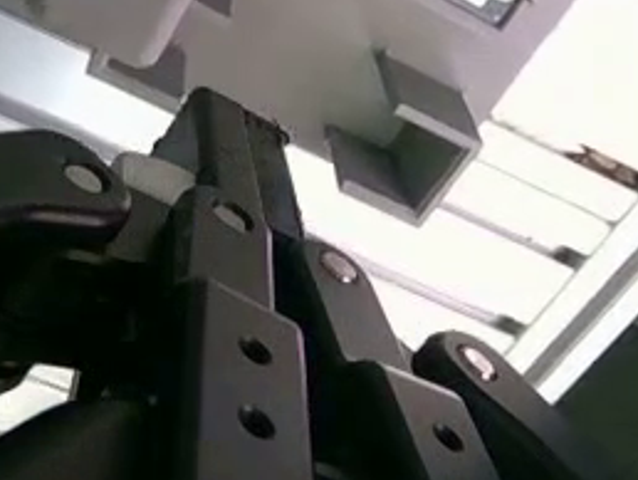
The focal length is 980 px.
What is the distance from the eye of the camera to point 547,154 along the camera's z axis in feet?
1.267

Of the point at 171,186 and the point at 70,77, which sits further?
the point at 70,77

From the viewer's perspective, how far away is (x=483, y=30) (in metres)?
0.335

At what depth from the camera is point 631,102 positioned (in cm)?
37.7

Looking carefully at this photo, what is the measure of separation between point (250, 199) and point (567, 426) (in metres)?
0.048

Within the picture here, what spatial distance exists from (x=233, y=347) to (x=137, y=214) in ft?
0.118

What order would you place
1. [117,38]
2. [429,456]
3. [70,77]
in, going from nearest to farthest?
[429,456] → [117,38] → [70,77]

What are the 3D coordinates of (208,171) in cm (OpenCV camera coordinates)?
(-1.6, -1.0, 13.8)

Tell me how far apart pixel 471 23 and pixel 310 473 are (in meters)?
0.272

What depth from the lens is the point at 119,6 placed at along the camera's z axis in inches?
7.40

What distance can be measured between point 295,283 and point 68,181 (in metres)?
0.032

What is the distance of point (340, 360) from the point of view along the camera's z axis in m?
0.108

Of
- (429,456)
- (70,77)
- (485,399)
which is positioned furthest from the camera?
(70,77)

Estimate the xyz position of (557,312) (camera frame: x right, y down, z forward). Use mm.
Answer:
(97, 30, 430)

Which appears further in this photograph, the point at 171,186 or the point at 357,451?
the point at 171,186

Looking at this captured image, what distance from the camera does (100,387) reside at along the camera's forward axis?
0.108 meters

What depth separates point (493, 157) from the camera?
1.262 ft

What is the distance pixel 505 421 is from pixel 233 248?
36 mm

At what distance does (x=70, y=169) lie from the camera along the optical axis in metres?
0.111

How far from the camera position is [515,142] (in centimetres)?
38.2

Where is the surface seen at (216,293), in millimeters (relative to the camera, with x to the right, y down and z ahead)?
(-10, 5, 98)

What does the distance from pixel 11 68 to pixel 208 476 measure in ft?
0.987

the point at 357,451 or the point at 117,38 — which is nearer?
the point at 357,451
